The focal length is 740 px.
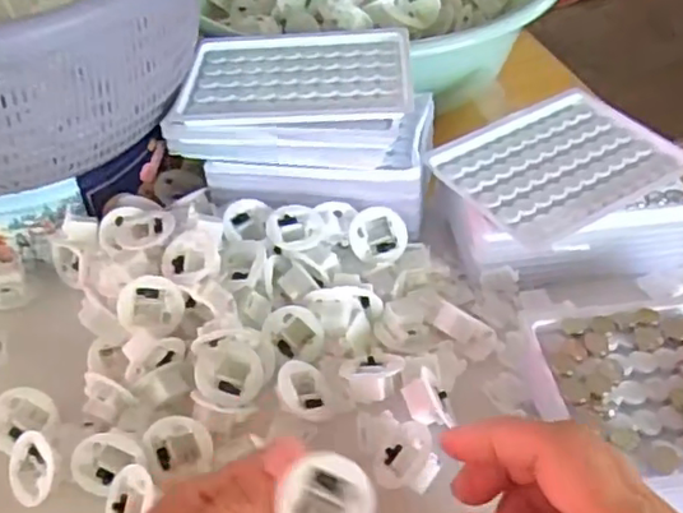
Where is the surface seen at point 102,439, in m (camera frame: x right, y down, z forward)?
(-0.110, 0.084, 0.336)

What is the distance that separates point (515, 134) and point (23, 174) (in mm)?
283

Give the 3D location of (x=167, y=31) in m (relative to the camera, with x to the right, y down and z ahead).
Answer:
(-0.090, -0.116, 0.379)

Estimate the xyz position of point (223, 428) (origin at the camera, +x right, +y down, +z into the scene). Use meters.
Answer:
(-0.058, 0.084, 0.360)

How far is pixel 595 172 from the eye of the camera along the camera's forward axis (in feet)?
1.412

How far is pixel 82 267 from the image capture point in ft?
1.400

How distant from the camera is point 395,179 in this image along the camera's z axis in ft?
1.396

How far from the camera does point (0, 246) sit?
432 millimetres

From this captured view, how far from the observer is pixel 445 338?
399mm

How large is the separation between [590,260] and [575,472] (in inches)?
8.40

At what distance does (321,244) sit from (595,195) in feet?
0.508

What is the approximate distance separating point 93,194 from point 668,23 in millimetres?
2307

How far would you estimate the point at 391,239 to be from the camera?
1.402 ft

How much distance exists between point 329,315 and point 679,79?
7.665 ft

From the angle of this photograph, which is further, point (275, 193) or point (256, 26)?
point (256, 26)

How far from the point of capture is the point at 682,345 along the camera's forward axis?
0.351 metres

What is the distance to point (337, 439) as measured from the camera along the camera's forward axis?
35.9 cm

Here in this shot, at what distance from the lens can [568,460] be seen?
23.4 cm

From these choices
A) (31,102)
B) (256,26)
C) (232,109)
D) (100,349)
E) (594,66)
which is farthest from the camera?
(594,66)

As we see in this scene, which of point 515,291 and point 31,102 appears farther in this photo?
point 515,291

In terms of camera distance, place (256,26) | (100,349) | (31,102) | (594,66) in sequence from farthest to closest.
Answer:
(594,66) > (256,26) > (100,349) > (31,102)

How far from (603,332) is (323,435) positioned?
0.143m

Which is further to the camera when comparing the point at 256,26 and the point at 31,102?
the point at 256,26
